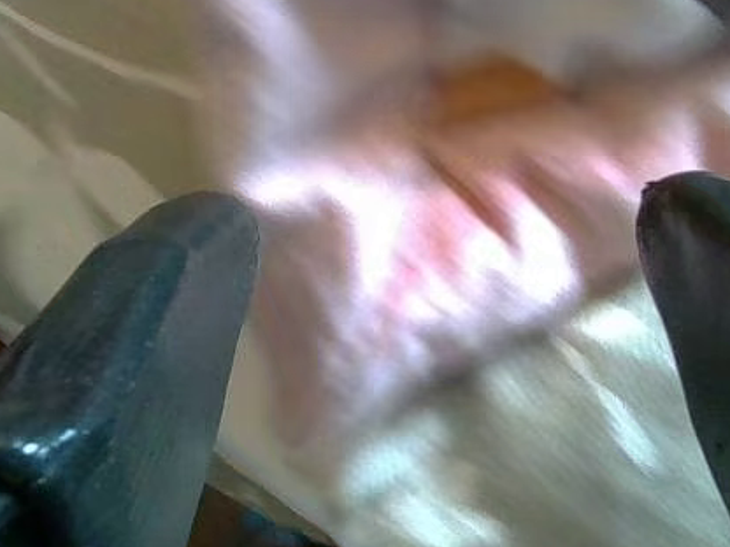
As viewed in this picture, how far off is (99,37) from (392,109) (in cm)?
7.6

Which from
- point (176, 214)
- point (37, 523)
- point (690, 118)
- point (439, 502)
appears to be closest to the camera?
point (37, 523)

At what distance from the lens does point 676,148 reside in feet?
0.42

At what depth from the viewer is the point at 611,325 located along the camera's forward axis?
0.14 m

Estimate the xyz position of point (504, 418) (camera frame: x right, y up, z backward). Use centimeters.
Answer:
(2.9, -3.1, -14.8)

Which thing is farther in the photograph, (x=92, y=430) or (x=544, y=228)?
(x=544, y=228)

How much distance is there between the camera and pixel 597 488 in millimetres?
147

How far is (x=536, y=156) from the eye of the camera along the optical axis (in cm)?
13.1

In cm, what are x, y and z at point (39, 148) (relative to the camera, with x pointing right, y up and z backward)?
(-7.9, 3.1, -17.6)

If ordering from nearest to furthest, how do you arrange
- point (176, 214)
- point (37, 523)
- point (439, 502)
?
1. point (37, 523)
2. point (176, 214)
3. point (439, 502)

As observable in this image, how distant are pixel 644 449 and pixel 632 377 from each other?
15mm

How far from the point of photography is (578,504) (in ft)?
0.48

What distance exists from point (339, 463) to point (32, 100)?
113mm

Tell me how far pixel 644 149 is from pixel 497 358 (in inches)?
2.02

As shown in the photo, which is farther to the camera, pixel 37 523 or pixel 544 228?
pixel 544 228

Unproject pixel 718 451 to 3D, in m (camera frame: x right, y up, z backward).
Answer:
(0.041, -0.021, -0.080)

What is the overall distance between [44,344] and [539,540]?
121mm

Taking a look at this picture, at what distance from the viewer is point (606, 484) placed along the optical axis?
0.15m

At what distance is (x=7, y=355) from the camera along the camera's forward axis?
0.211 ft

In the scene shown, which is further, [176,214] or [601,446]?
[601,446]

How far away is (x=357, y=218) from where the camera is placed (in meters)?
0.13

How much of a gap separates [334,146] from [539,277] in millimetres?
47

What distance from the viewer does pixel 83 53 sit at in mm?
167
